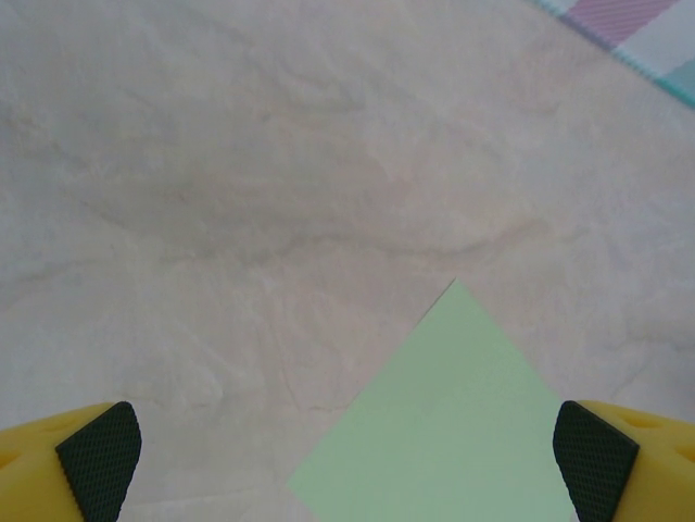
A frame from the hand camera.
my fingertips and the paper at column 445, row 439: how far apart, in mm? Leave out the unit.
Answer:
246
